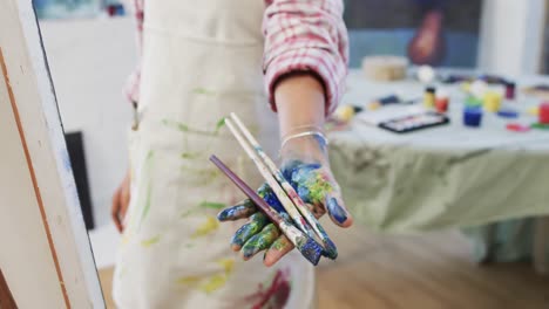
Which one's further back, the shirt cuff at pixel (313, 66) or the watercolor paint palette at pixel (414, 122)? Tell me briefly. -> That's the watercolor paint palette.
What does the shirt cuff at pixel (313, 66) measure across? Tell me briefly. -> I'd estimate 0.11 metres.
